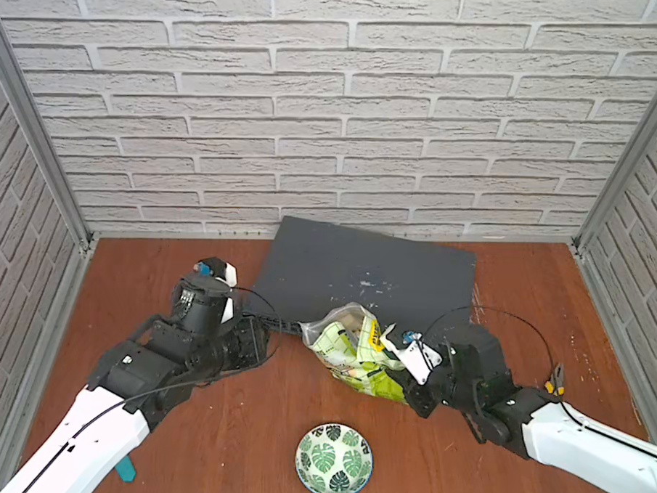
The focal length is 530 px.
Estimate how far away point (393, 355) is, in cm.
77.4
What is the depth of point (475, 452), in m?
0.914
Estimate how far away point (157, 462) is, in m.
0.898
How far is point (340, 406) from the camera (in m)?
0.959
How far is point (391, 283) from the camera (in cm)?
109.3
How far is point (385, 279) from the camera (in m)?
1.107
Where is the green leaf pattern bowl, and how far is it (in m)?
(335, 461), 0.890 m
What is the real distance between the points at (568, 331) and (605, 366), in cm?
9.6
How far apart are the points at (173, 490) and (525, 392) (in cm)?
57.5
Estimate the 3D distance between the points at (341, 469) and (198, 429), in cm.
26.3
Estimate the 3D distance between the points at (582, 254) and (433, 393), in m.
0.748
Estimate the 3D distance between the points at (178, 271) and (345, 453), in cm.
54.8
